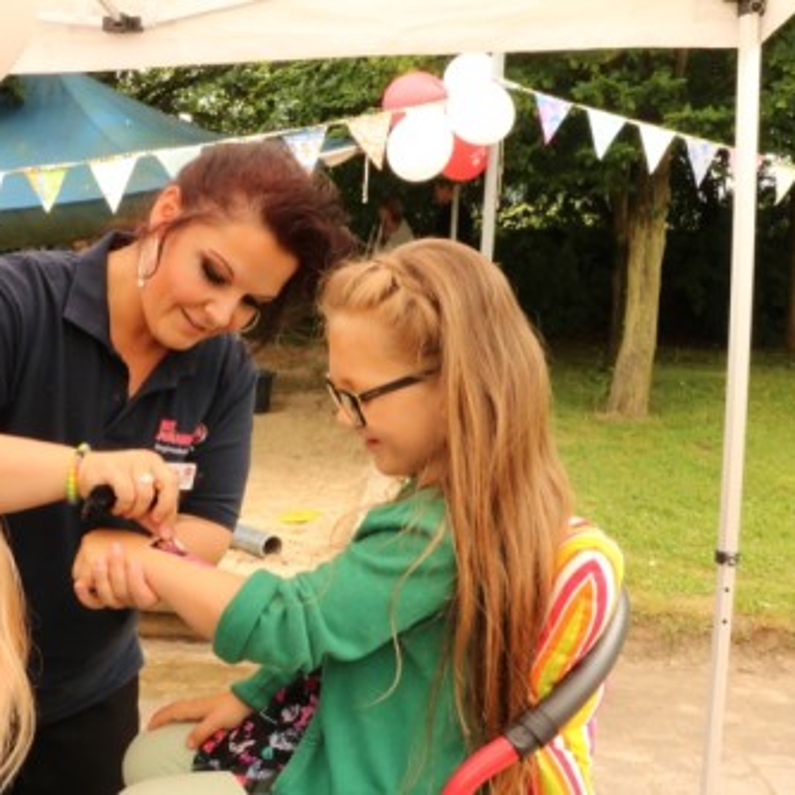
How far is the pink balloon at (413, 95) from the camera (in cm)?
648.4
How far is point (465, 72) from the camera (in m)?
5.855
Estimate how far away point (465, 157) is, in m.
6.971
